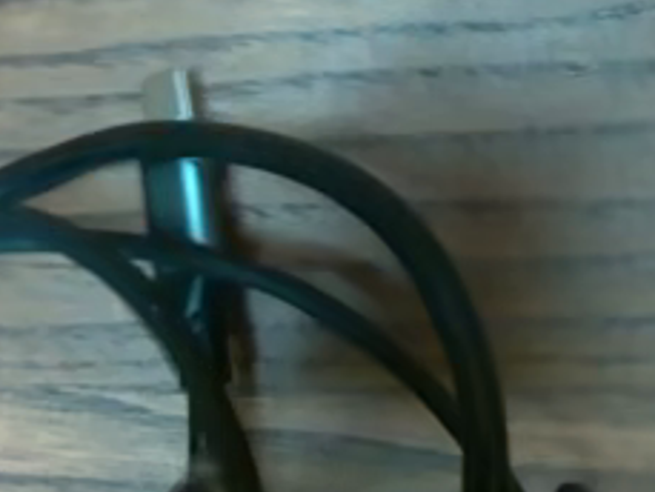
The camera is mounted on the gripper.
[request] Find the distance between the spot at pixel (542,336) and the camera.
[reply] About 128 mm from the camera.
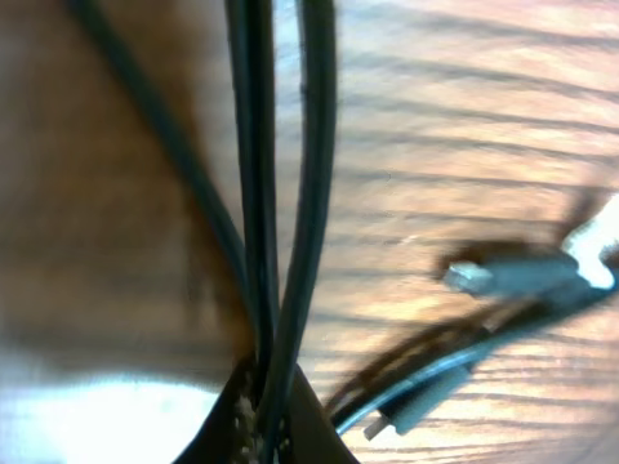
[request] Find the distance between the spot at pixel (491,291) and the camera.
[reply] About 112 mm from the camera.
